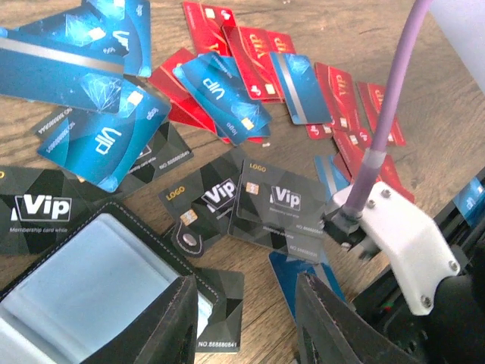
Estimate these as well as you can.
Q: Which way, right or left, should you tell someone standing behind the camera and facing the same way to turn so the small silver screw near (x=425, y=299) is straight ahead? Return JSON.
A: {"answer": "right"}
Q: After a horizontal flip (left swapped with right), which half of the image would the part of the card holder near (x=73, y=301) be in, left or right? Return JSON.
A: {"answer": "right"}
